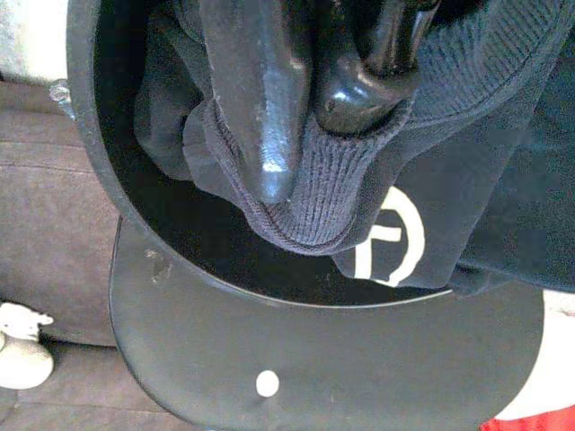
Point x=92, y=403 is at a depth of 65.4 centimetres.
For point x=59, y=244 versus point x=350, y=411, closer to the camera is point x=350, y=411.
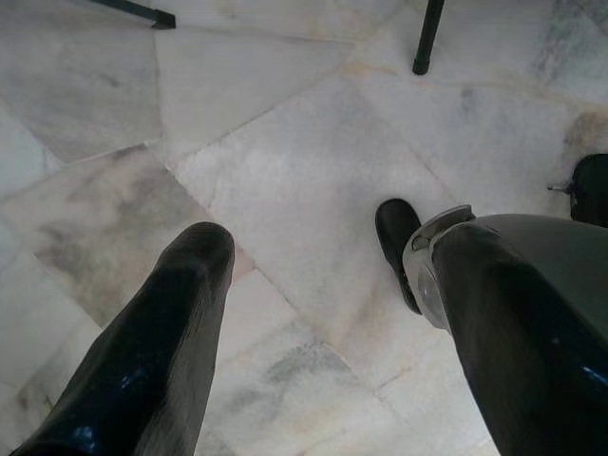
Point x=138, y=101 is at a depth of 58.3 centimetres.
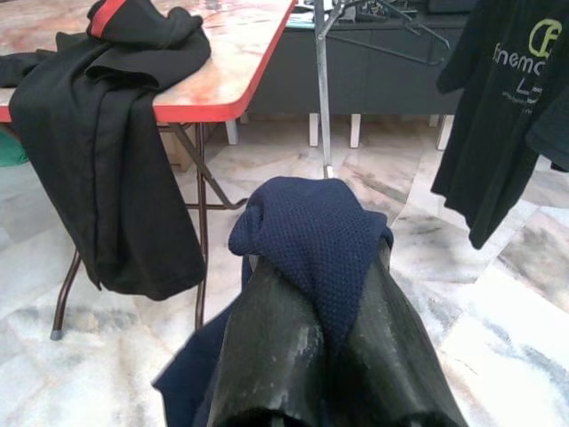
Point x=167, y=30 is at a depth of 39.8 centimetres.
